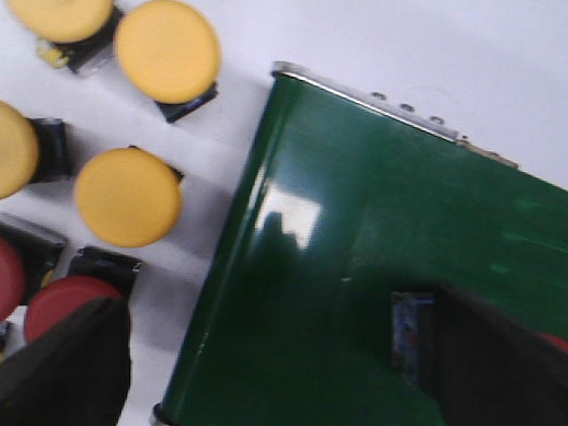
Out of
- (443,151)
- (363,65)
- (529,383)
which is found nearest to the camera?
(529,383)

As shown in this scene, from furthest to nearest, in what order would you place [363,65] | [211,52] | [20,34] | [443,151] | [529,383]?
[363,65] → [20,34] → [443,151] → [211,52] → [529,383]

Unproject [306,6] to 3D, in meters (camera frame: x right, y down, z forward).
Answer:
(0.012, -0.108, 0.281)

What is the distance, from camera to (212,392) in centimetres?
21.7

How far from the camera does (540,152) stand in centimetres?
31.2

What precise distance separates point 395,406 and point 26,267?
0.548ft

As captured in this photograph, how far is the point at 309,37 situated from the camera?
28.2 centimetres

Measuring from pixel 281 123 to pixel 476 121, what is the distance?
0.463 ft

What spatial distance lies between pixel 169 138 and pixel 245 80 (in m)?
0.05

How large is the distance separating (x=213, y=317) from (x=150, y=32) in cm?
11.2

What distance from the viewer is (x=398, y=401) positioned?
23.2 cm

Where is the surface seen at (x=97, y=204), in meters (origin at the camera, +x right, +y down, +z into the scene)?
(-0.069, -0.003, 0.200)

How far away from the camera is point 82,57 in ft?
0.77

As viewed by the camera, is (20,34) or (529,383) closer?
(529,383)

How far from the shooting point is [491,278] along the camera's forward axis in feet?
0.77

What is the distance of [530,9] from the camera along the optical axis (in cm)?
30.5

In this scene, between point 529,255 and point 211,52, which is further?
point 529,255

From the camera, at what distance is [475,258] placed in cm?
23.4

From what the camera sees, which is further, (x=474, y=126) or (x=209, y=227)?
(x=474, y=126)

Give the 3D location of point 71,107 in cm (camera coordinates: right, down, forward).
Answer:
(-10.5, -5.2, 26.5)

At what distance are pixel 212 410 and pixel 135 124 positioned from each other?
0.467 ft

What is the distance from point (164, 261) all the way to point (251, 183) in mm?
84

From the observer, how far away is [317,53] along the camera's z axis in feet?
0.93
